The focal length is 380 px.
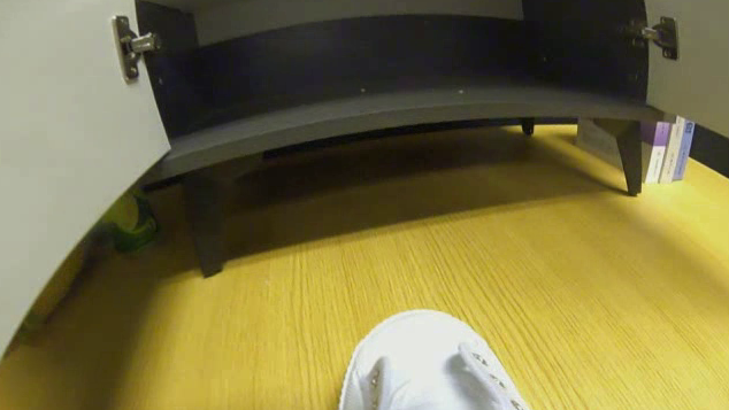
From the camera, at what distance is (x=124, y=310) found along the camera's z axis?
0.858 ft

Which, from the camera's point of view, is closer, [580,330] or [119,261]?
[580,330]

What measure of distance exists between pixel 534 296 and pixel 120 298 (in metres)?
0.354

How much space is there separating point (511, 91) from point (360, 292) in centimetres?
23.7

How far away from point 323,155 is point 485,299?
13.53 inches

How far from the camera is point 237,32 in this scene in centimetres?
44.4

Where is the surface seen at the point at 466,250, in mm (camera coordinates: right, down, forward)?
(81, 40, 284)

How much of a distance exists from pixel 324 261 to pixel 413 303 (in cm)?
8.7

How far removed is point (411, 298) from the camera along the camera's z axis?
0.241 meters

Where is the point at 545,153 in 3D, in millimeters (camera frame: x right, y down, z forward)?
(246, -94, 465)

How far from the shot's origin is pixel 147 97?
211 millimetres

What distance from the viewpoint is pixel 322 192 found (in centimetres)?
40.2

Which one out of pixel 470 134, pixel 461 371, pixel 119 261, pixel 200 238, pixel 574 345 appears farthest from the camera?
pixel 470 134

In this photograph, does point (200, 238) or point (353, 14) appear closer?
point (200, 238)

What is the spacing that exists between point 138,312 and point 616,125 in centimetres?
49.9

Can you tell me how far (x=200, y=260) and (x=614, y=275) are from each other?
1.125 ft

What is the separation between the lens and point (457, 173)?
1.363 ft

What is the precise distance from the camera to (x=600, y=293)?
225 mm

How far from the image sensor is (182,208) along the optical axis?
427 mm

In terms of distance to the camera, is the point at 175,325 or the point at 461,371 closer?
the point at 461,371

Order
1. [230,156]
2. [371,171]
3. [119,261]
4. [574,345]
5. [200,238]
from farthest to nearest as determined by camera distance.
[371,171] > [119,261] > [200,238] > [230,156] > [574,345]

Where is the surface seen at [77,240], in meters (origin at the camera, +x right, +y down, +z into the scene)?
(-0.119, 0.008, 0.118)

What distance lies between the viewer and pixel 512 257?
0.272 m
